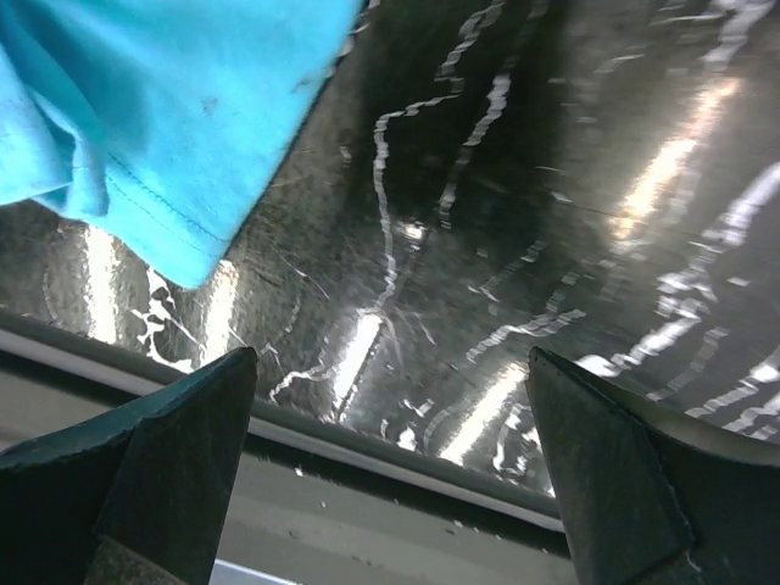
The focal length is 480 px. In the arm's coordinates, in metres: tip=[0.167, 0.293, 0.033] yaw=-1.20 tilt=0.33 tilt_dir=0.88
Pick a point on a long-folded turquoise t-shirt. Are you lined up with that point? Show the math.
Long-folded turquoise t-shirt: pixel (152, 115)
Going straight down, the gripper lands at: (400, 315)
Offset right in the picture ≈ -0.065 m
Offset up in the picture ≈ 0.069 m
Picture right, in the arm's axes = (cos(yaw), sin(yaw)) = (cos(-1.20), sin(-1.20)) = (0.362, -0.932)
Picture up, in the arm's axes = (-sin(yaw), cos(yaw)) = (0.932, 0.362)
Move = offset right × picture right + offset up × picture up = -0.065 × (0.362, -0.932) + 0.069 × (0.932, 0.362) = (0.041, 0.086) m
New position = tip + move = (0.167, 0.293) + (0.041, 0.086) = (0.208, 0.379) m
Distance to move = √(0.041² + 0.086²) = 0.095 m
Lined up (within 0.02 m)? 0.095 ≥ 0.02, so no
